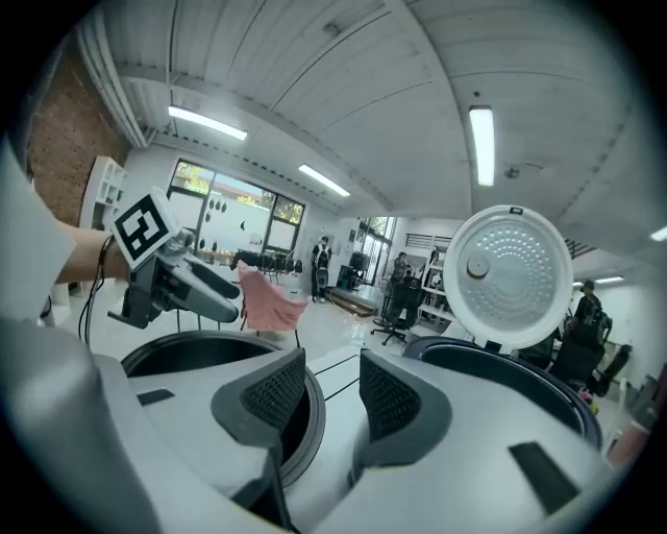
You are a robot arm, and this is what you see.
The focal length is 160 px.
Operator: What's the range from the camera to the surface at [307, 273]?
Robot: 423.6 cm.
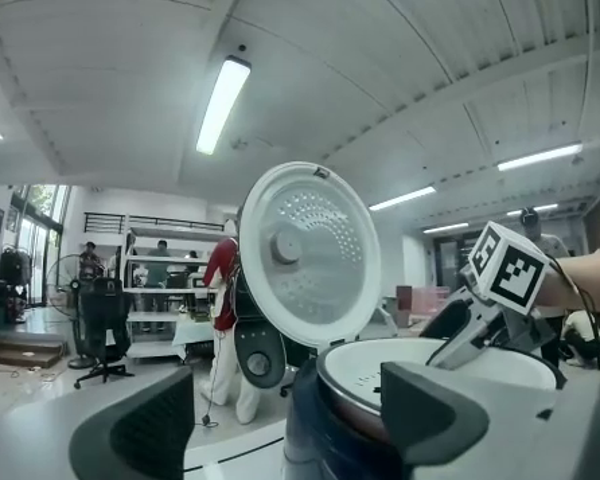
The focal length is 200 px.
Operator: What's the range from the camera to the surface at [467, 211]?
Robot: 441.6 cm.
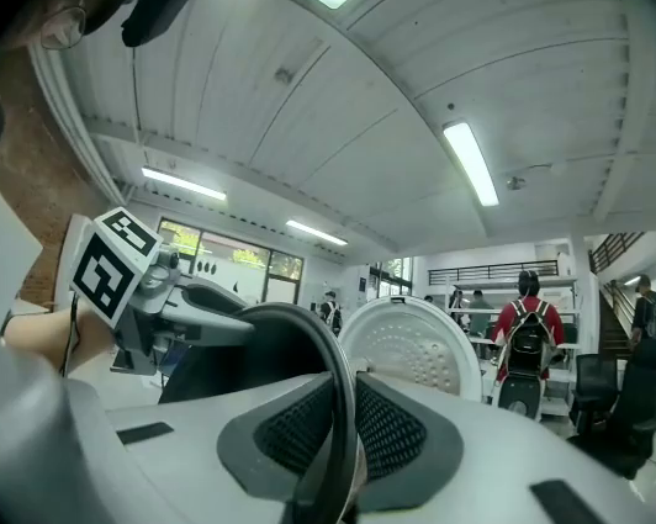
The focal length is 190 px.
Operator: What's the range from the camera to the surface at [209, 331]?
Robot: 15.3 cm.
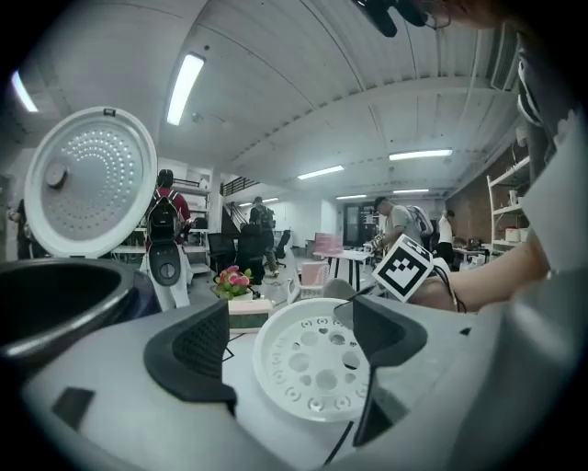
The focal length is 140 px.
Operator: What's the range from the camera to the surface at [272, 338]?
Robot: 20.4 cm.
